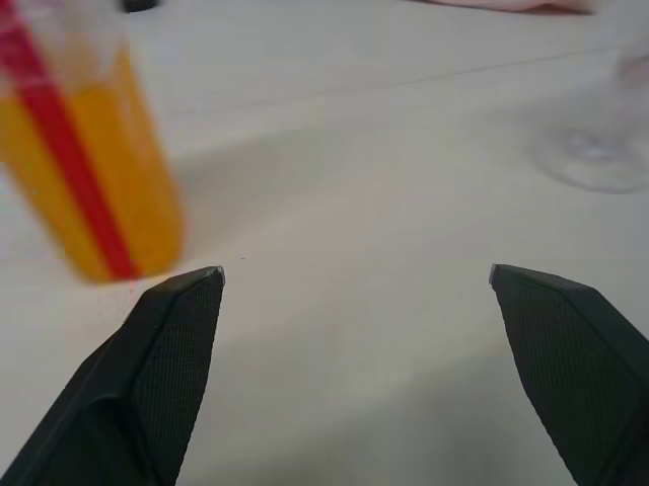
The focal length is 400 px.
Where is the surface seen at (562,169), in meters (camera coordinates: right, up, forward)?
(0.133, 0.042, 0.220)

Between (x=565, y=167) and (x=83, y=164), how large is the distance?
0.764ft

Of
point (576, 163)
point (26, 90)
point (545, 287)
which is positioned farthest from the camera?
point (576, 163)

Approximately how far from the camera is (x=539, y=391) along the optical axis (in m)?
0.080

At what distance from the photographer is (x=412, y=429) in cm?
11.4

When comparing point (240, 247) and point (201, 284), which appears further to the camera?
point (240, 247)

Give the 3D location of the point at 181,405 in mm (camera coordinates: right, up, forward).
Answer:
(-26, -30, 73)

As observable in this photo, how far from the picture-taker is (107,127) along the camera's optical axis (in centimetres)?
12.6

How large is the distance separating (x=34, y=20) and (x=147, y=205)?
6.5cm

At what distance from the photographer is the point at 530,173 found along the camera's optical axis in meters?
0.217

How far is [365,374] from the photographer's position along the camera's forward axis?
131mm

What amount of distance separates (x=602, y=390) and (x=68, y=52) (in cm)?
14.9

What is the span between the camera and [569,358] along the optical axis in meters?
0.071

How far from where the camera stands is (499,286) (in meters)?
0.099

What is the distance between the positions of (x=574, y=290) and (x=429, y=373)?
61mm

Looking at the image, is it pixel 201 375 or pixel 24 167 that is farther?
pixel 24 167

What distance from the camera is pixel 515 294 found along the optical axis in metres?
0.092

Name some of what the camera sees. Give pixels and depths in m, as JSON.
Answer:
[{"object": "bottle", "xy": [76, 163], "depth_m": 0.128}]
